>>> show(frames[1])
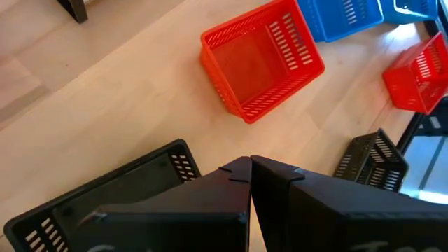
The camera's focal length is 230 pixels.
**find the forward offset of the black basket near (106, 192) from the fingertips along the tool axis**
roughly 117 millimetres

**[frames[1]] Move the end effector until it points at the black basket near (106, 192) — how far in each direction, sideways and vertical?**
left by 146 millimetres; down by 99 millimetres

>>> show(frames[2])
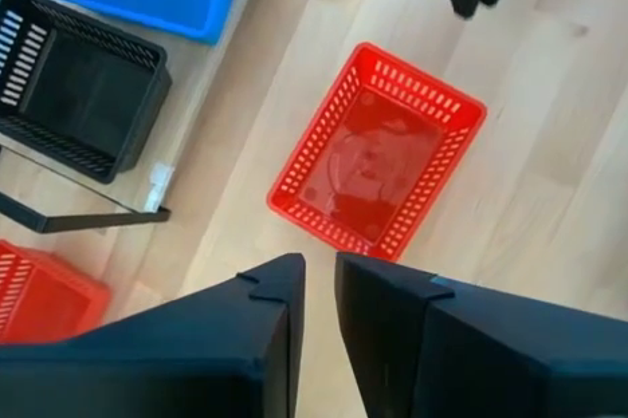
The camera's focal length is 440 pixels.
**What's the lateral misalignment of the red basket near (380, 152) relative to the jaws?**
right by 88 millimetres

